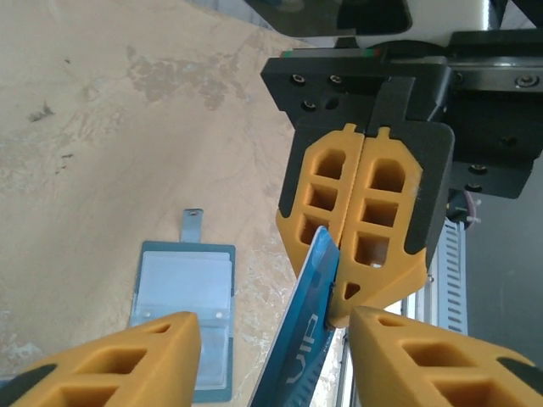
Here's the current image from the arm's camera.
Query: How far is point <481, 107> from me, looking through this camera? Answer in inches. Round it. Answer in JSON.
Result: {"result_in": 5}
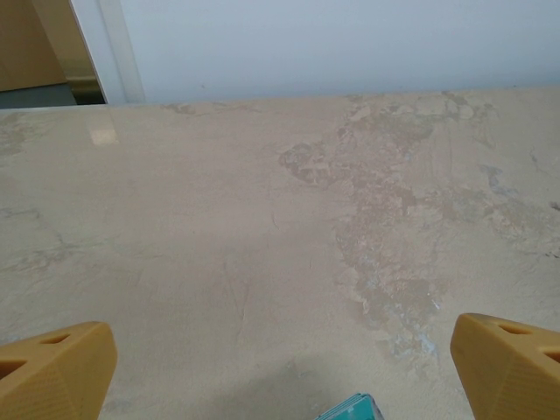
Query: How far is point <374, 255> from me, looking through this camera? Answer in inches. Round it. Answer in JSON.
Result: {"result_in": 14}
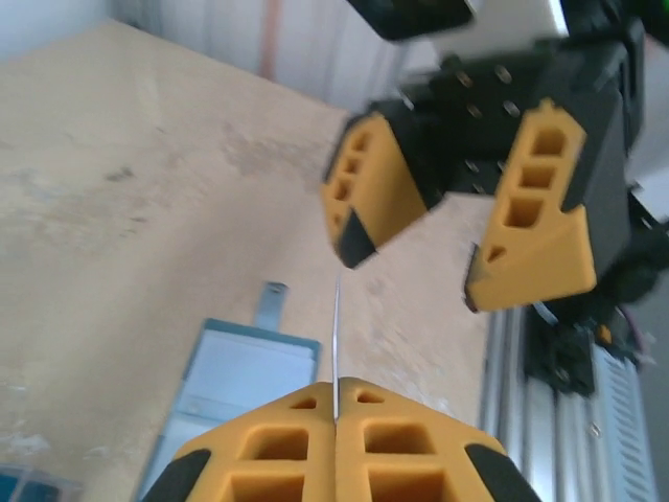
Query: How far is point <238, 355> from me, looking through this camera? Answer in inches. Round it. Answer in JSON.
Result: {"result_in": 13}
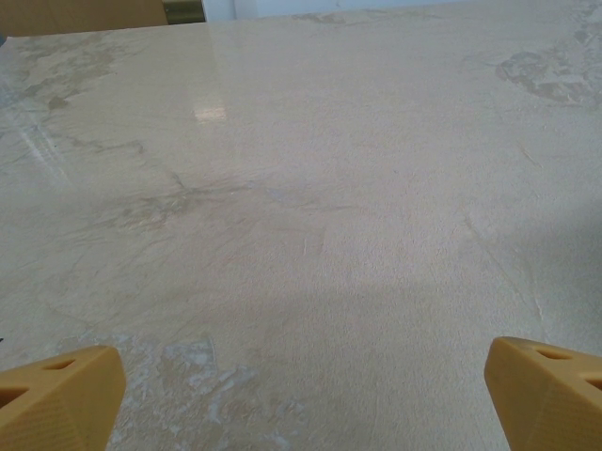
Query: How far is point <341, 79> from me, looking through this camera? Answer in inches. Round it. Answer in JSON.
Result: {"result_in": 12}
